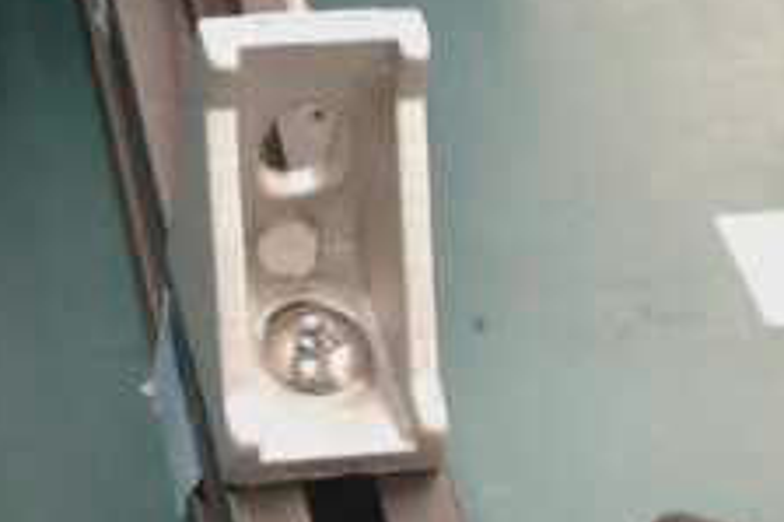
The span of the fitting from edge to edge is 2.2 cm.
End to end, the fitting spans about 3.7 cm.
